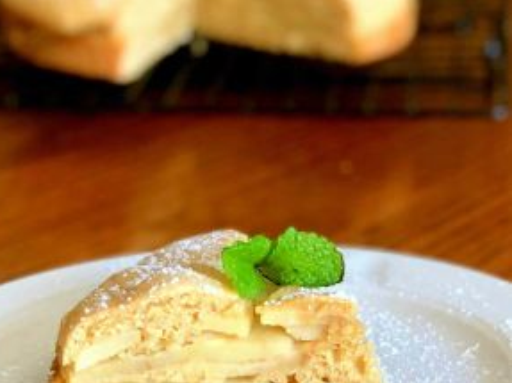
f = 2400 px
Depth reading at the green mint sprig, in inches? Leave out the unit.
31.4
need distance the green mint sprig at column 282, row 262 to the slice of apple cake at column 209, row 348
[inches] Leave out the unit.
1.5
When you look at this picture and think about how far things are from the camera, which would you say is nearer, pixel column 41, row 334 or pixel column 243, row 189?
pixel column 41, row 334
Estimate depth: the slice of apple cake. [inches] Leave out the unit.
31.3
